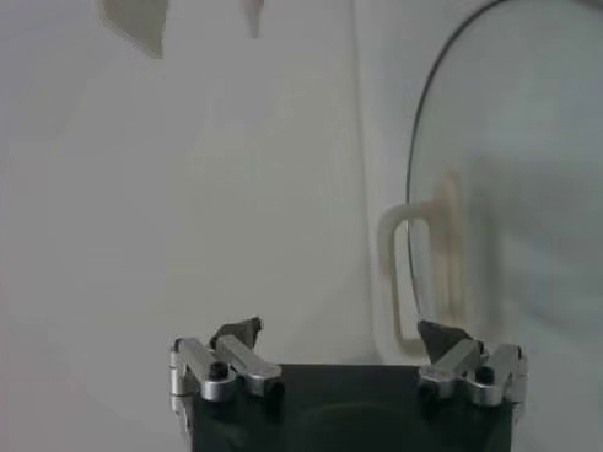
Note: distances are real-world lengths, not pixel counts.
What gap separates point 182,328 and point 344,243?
0.865ft

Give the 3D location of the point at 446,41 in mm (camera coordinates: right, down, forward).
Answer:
(92, -117, 250)

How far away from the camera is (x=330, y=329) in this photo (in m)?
0.61

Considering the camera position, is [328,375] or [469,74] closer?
[328,375]

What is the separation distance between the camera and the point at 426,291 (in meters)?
0.34

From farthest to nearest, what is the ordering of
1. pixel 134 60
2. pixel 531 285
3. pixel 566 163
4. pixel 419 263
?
pixel 134 60, pixel 419 263, pixel 531 285, pixel 566 163

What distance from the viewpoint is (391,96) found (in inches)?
15.27

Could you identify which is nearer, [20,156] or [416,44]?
[416,44]

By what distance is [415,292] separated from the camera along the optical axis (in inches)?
14.16

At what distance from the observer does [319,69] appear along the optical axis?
51.1 cm

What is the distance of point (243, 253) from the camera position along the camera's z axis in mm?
568

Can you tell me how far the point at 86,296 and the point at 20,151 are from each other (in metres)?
0.20

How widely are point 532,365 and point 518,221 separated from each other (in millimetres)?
74

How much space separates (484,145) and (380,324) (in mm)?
372

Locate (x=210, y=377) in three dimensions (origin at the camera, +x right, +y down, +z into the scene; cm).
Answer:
(-3.3, 5.5, 14.7)

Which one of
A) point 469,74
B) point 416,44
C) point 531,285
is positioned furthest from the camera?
point 416,44

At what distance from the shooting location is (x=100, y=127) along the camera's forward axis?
0.51m

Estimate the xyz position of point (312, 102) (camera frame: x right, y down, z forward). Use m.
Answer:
(0.015, -0.158, 0.521)

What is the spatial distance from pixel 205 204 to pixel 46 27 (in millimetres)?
263

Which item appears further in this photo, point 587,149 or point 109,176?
point 109,176

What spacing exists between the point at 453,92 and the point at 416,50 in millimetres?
80

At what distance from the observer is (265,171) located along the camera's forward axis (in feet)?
1.77

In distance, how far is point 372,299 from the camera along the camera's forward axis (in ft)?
1.88
